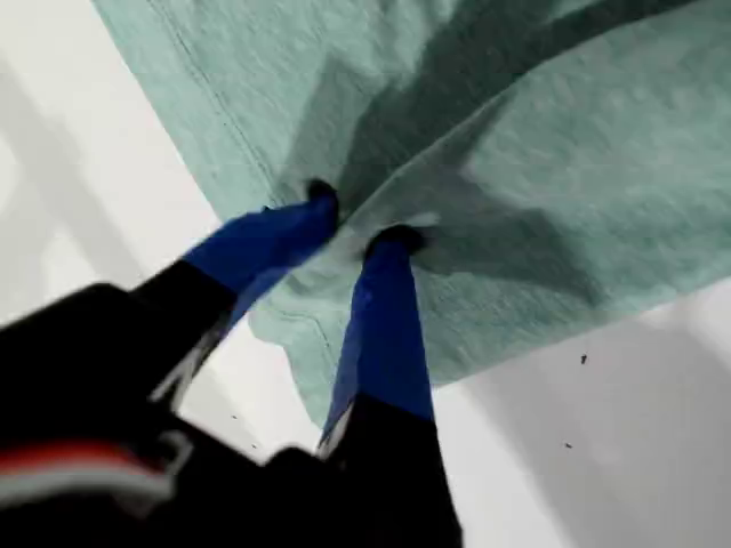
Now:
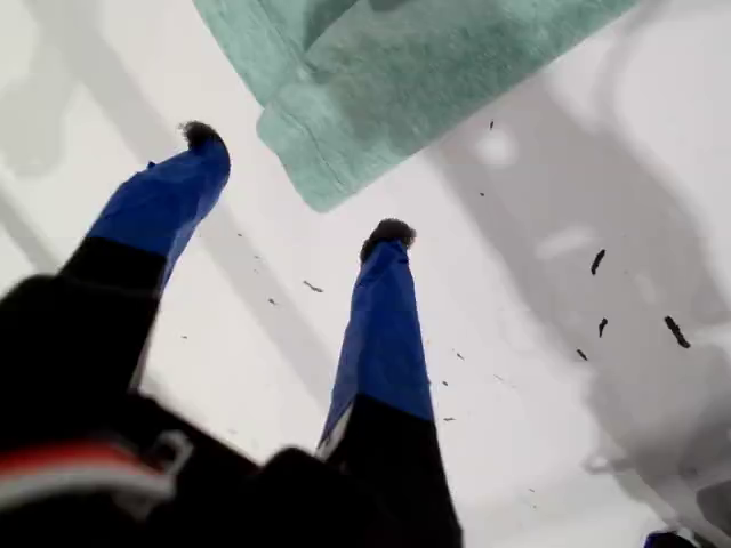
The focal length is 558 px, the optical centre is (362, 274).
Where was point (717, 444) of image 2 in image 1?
out of view
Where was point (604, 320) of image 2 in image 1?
out of view
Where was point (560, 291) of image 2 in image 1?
out of view
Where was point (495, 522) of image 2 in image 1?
out of view
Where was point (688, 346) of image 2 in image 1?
out of view
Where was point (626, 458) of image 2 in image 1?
out of view
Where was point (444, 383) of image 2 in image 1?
out of view
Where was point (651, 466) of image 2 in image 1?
out of view
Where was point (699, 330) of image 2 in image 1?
out of view
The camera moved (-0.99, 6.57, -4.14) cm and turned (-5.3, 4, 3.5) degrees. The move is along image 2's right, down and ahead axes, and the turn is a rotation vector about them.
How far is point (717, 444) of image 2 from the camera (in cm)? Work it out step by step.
Match in image 1: out of view, so can't triangulate
Depth by eye ≈ 22.9 cm
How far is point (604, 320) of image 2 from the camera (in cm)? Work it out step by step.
Match in image 1: out of view, so can't triangulate
Depth by eye ≈ 21.9 cm
